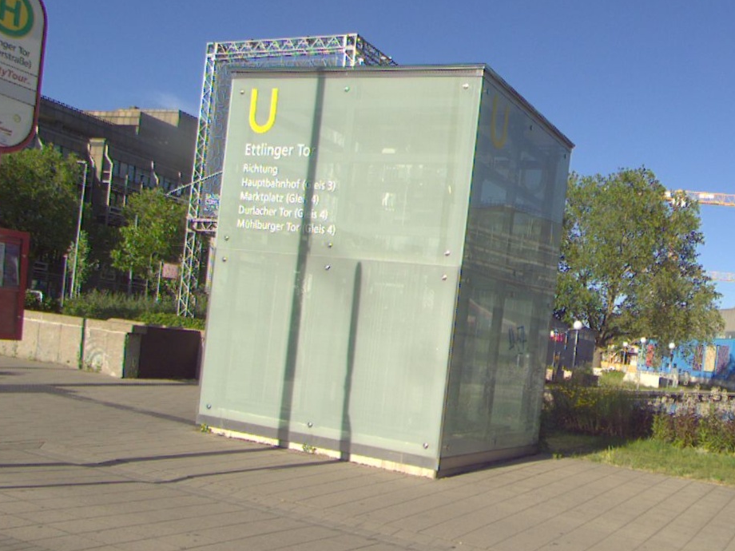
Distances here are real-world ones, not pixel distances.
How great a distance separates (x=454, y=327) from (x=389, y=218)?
1.43 m

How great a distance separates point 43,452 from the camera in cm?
811

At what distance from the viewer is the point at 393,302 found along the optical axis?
862cm

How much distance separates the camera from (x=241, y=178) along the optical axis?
10.0 m

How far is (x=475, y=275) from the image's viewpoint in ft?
27.9

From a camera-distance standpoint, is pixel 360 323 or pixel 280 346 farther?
pixel 280 346

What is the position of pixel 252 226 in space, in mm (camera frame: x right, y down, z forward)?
(-1310, -529, 9850)

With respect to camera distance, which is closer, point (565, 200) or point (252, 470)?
point (252, 470)

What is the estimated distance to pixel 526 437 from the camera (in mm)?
9949

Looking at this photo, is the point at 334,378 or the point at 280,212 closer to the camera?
the point at 334,378

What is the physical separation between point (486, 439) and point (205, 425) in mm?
3385

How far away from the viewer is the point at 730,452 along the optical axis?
38.1ft

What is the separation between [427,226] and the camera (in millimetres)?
8476

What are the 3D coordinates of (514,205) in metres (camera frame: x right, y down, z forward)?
(1.73, -0.80, 9.24)

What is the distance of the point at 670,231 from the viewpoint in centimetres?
7551

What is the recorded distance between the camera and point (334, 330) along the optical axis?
902cm

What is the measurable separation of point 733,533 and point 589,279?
7245 cm

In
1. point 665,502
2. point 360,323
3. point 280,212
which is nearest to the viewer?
point 665,502

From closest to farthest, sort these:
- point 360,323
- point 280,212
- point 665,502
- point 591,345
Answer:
point 665,502 < point 360,323 < point 280,212 < point 591,345

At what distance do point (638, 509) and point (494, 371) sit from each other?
238 centimetres

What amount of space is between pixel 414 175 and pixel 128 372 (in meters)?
8.63

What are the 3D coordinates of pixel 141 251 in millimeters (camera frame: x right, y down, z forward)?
(-12589, -1130, 48858)

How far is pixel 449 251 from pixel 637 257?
70.4 metres
